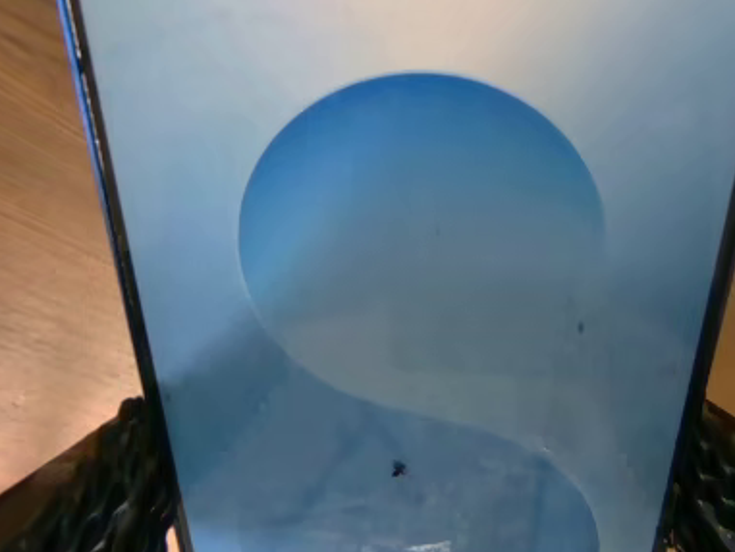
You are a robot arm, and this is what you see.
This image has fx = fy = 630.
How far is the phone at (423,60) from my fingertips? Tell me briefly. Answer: The gap between the jaw tips and the phone at (423,60) is about 57 mm.
